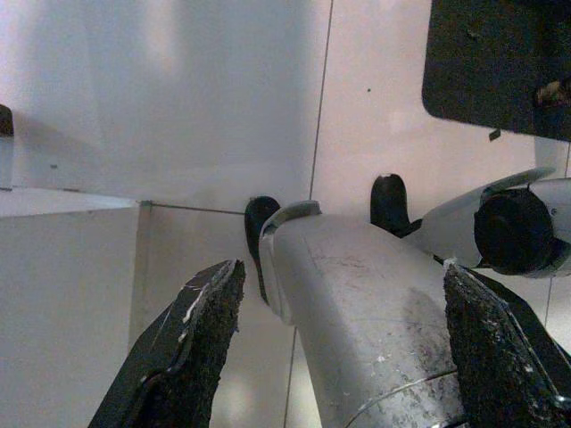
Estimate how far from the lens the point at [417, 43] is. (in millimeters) 667 millimeters, roughly.
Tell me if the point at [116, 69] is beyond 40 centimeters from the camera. yes
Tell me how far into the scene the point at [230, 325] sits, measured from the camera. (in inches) 4.3 inches or so.
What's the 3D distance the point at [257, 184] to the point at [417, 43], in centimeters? 39.3 centimeters
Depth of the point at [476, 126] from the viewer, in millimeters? Estimated at 697 millimeters.
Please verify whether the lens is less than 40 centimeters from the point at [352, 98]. no
